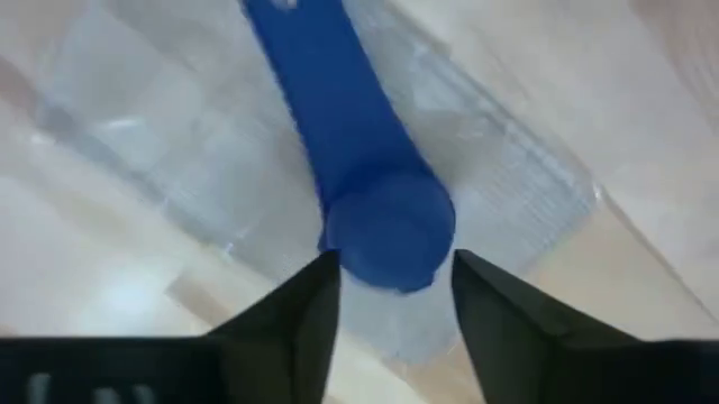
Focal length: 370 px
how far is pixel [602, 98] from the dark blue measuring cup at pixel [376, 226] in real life 9.9cm
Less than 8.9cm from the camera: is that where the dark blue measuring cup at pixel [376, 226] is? No
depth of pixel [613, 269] 16.4cm
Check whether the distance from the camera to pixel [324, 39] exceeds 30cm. No
